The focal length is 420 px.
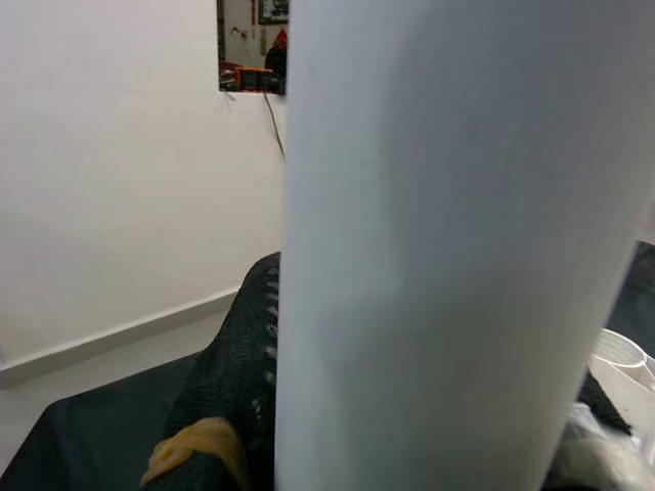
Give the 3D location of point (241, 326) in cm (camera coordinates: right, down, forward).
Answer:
(-1.6, 1.5, 7.1)

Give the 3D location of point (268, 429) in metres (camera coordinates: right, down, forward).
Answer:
(-0.011, 0.031, 0.069)

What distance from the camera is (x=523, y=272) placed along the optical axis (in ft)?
0.17

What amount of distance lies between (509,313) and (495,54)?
0.03 metres

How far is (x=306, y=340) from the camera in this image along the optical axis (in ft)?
0.20

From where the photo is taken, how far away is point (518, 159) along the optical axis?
0.05m

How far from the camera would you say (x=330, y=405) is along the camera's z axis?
6.1cm

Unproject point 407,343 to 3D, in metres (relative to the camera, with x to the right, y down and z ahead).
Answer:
(0.010, 0.014, 0.055)

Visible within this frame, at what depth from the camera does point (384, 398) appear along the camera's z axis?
5.8cm

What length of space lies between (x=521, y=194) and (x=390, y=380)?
0.03m

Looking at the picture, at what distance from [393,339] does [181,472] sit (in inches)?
1.50

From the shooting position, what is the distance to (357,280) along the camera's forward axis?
54 mm

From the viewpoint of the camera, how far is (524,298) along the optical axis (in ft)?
0.17

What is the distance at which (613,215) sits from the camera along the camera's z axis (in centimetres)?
5.1

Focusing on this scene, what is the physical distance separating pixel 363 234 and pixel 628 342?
16.98 inches

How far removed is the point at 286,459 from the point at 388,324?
1.20 inches

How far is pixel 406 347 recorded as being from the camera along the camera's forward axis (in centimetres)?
5.6
